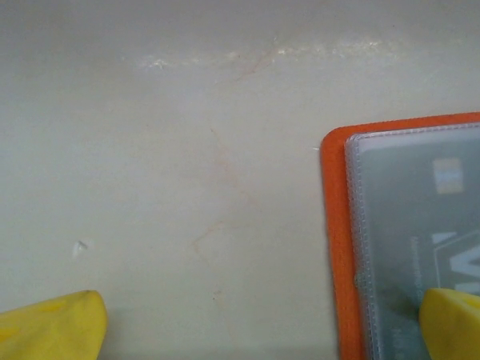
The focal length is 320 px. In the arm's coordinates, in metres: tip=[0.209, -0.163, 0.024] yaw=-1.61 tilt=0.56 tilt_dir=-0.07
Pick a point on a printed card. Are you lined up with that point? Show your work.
Printed card: at (456, 238)
Spot straight below the gripper: (260, 298)
Offset right in the image ≈ 0.064 m
Offset up in the image ≈ 0.020 m
Image right, in the arm's axes = (cos(yaw), sin(yaw)) = (cos(-1.61), sin(-1.61)) = (-0.039, -0.999)
Image up, in the arm's axes = (-sin(yaw), cos(yaw)) = (0.999, -0.039)
Move = offset right · image right + offset up · image up = 0.064 · (-0.039, -0.999) + 0.020 · (0.999, -0.039) = (0.017, -0.065) m
New position = tip + move = (0.209, -0.163) + (0.017, -0.065) = (0.226, -0.228) m
Length of the move = √(0.017² + (-0.065)²) = 0.067 m
Lined up (within 0.02 m)? 0.067 ≥ 0.02, so no
